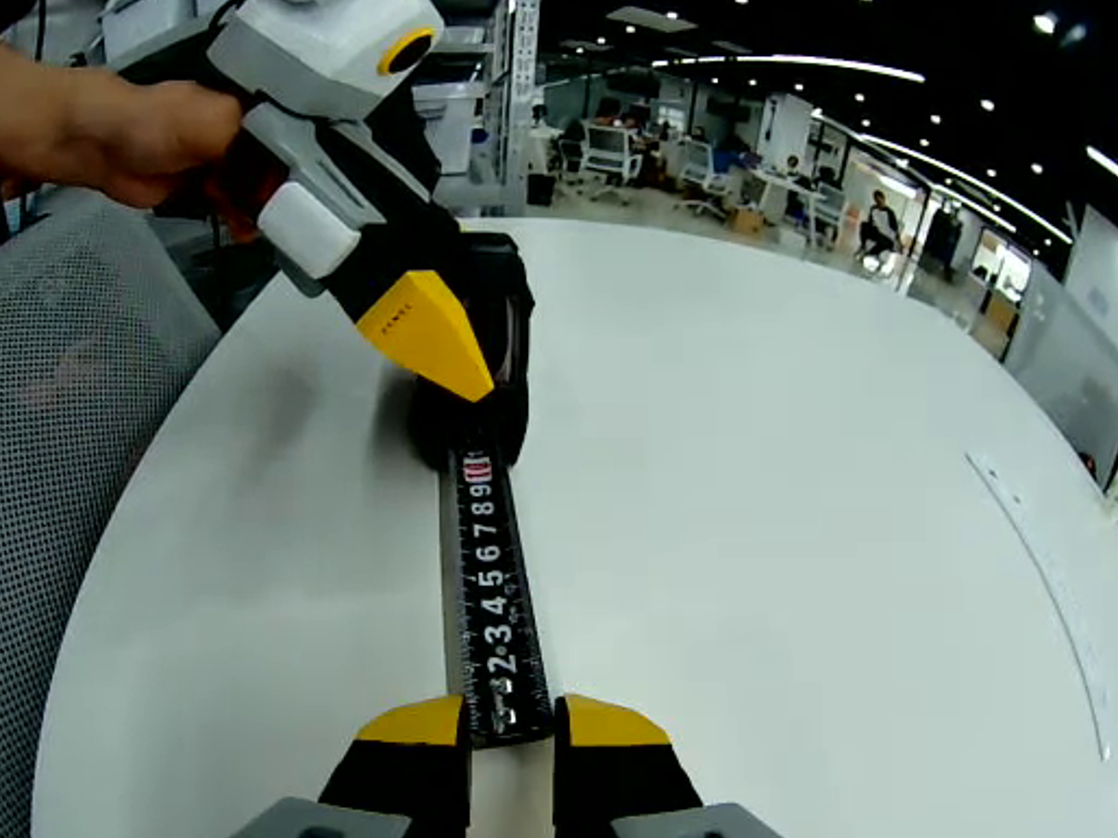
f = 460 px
Q1. How far should the jaws open to grab the tape measure?
A1. roughly 0.022 m

